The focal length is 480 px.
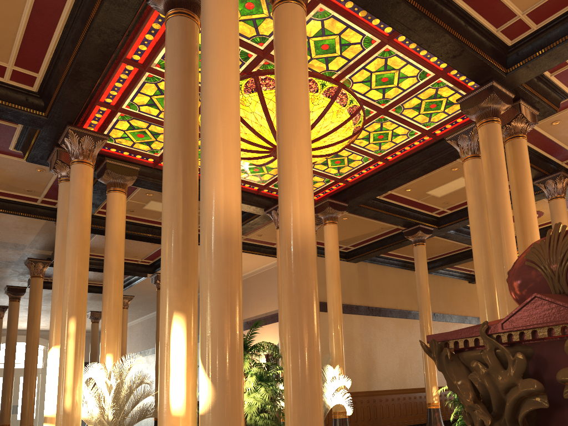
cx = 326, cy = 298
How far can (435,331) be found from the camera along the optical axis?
65.1 ft

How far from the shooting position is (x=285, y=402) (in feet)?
14.1

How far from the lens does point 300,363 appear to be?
168 inches

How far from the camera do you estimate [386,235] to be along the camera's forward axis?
15.5m

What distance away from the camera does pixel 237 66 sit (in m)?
4.38

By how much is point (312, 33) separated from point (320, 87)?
3.20 feet

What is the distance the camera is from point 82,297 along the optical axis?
7685 millimetres

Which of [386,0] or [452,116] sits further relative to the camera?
[452,116]

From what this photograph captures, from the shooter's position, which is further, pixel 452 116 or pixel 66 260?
pixel 452 116

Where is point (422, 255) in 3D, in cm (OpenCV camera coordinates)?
(286, -122, 1375)

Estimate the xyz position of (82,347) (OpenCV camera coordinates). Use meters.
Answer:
(-3.75, 0.76, 7.58)

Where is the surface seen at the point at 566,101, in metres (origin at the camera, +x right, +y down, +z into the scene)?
(4.32, -3.53, 8.61)

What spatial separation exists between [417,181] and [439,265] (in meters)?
7.70

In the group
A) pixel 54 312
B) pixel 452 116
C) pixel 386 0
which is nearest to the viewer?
pixel 386 0

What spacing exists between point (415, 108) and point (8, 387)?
16.8 meters

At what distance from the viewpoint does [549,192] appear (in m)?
11.0

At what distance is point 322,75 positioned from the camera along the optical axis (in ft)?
24.3

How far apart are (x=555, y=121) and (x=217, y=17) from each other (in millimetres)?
7355

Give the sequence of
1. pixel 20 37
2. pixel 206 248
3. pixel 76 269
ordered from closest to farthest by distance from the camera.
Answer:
pixel 206 248
pixel 20 37
pixel 76 269

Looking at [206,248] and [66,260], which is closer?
[206,248]

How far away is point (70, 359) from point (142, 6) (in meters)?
4.99

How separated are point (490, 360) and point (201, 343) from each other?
328 cm

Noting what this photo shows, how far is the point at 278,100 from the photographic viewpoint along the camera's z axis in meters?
4.85
